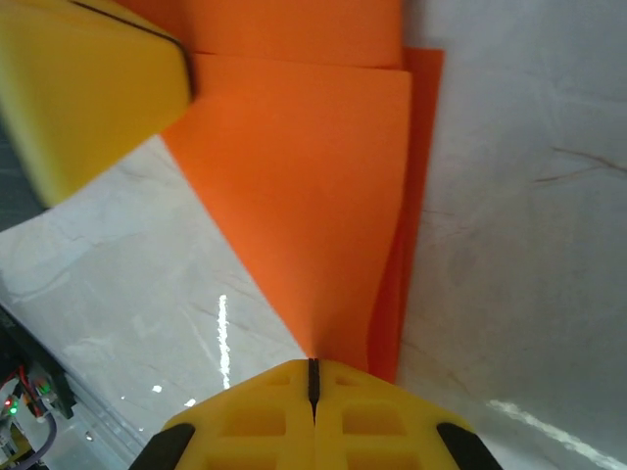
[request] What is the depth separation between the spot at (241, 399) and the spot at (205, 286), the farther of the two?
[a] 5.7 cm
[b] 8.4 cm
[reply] [a]
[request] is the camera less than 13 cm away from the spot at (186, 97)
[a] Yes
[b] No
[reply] [a]
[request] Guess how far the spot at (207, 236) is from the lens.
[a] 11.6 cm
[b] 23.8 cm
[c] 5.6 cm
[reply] [a]
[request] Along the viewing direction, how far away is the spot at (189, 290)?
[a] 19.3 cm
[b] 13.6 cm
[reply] [b]
